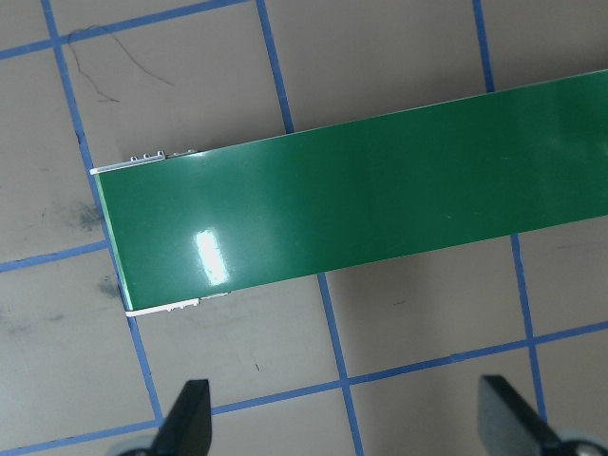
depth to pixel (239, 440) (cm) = 56.3
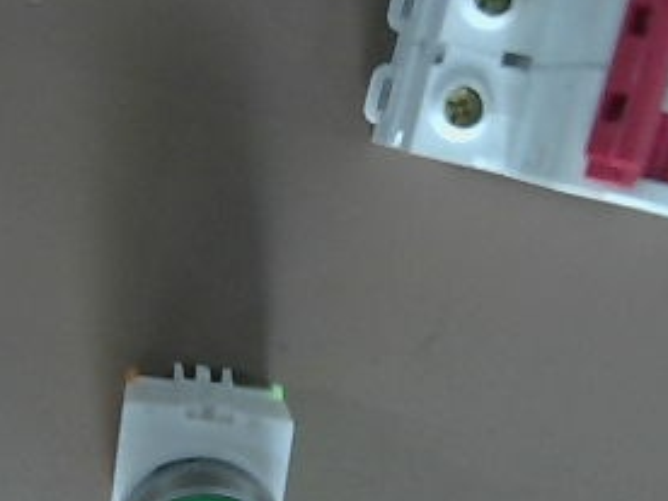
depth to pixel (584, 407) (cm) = 23.5
